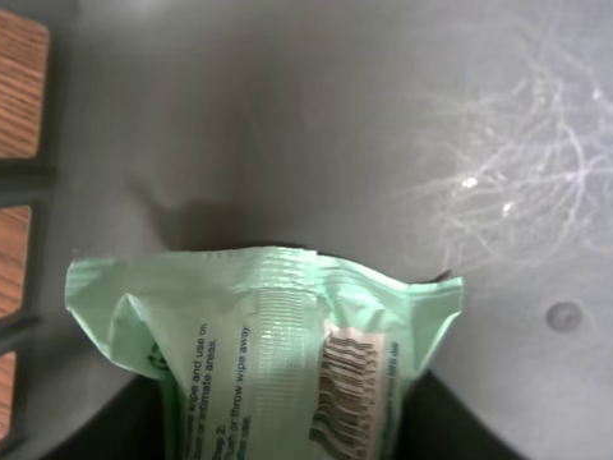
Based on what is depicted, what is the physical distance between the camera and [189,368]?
0.072 m

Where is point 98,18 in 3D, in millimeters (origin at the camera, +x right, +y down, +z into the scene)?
(-49, -50, 94)

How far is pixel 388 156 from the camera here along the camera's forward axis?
9.3 cm

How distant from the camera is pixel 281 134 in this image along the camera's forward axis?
0.095m

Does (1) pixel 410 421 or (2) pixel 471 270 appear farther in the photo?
(2) pixel 471 270

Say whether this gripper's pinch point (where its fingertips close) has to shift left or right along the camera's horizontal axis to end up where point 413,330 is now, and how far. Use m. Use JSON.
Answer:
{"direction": "right", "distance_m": 0.030}

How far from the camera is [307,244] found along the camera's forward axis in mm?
99

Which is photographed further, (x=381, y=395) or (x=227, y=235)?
(x=227, y=235)

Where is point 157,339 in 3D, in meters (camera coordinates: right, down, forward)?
(-0.028, 0.020, 0.075)

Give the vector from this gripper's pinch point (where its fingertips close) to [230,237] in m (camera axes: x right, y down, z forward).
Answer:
(-0.010, -0.032, 0.006)

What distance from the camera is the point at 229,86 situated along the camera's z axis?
0.307ft

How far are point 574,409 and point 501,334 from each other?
0.077 feet

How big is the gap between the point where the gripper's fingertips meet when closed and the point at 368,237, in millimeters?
39

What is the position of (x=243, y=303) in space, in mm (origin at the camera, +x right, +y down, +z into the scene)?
(-12, 14, 79)

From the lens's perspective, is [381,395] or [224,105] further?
[224,105]

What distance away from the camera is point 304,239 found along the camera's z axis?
9.9 cm

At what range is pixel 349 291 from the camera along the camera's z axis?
0.088 m

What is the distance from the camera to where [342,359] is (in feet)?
0.248

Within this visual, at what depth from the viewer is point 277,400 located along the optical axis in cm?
7.2

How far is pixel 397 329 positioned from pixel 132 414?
0.164 ft

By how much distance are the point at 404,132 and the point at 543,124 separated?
0.089ft

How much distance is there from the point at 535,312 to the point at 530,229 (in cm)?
1.9

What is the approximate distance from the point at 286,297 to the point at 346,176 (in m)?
0.031
